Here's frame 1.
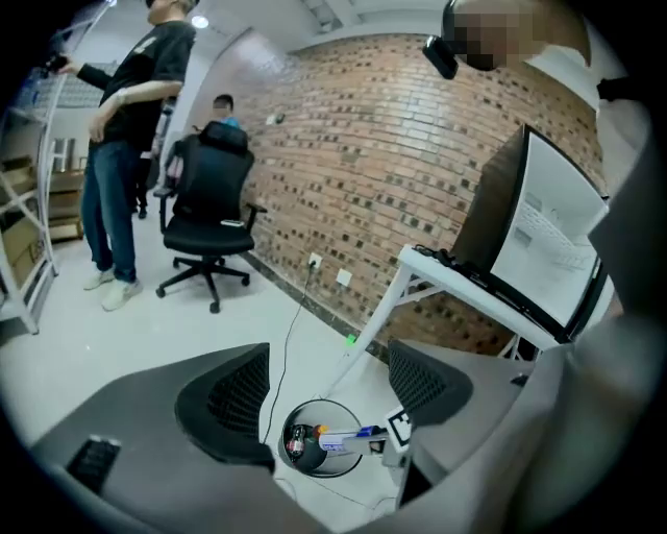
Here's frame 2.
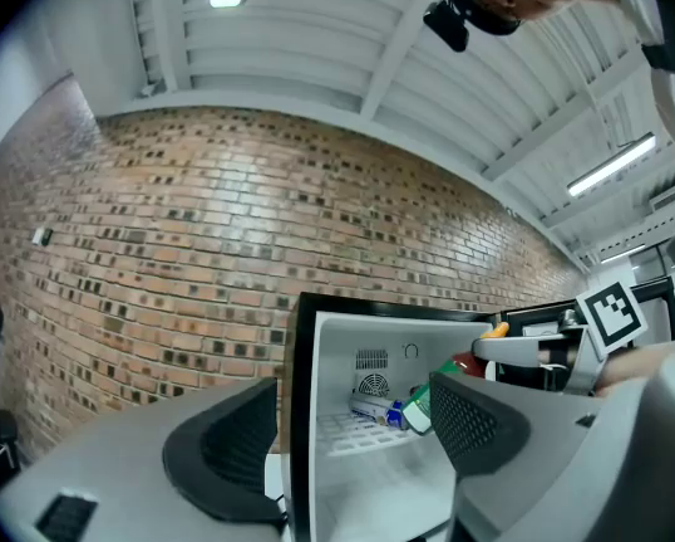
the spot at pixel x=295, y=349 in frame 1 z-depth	0.849 m
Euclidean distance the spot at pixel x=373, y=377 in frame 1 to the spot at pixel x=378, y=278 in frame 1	0.616 m
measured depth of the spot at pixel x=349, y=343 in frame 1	1.048 m
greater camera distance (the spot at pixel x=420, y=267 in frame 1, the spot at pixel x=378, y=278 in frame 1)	the spot at pixel x=378, y=278 in frame 1
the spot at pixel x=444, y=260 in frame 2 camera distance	1.008 m
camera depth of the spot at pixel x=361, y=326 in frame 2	0.297 m
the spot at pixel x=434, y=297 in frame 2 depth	0.899 m
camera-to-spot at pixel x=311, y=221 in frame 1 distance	1.109 m
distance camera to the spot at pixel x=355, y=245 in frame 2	0.866 m
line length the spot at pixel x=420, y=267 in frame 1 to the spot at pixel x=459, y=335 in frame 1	0.869 m
